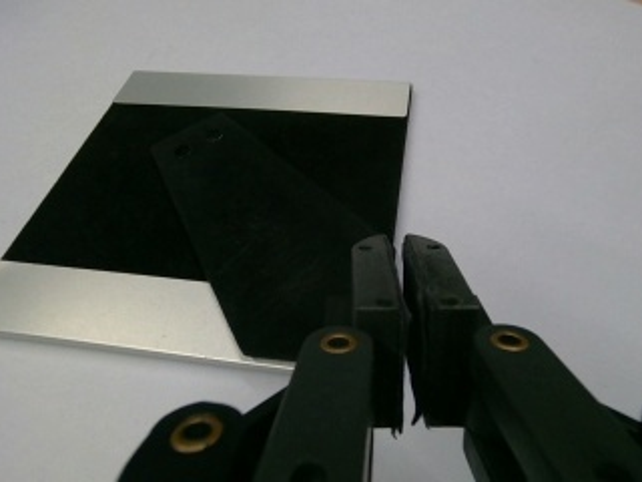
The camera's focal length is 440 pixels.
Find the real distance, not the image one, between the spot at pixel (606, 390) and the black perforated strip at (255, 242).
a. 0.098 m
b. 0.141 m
b
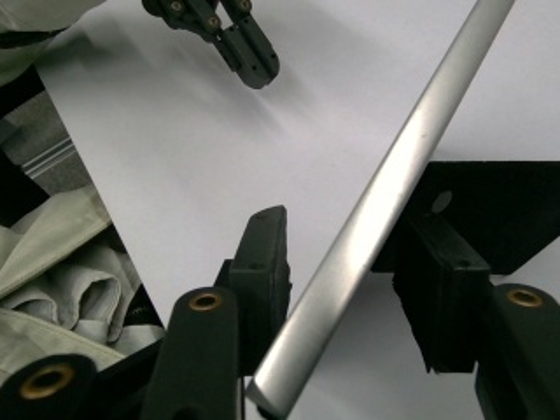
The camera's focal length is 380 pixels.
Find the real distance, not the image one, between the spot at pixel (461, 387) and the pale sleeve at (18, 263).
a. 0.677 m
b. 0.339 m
b
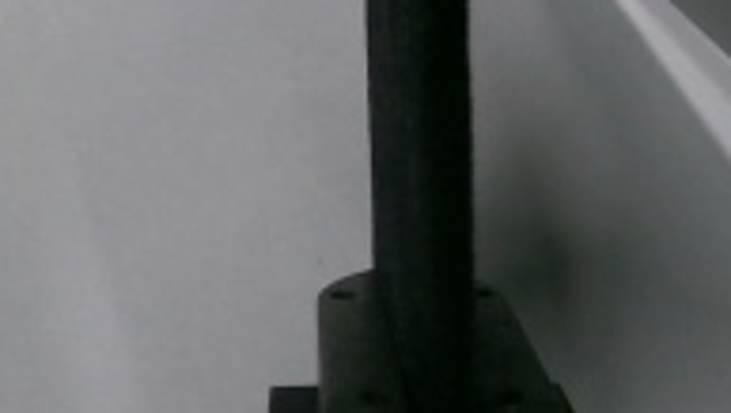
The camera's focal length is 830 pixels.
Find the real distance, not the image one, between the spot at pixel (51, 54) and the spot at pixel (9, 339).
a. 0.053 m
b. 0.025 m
a
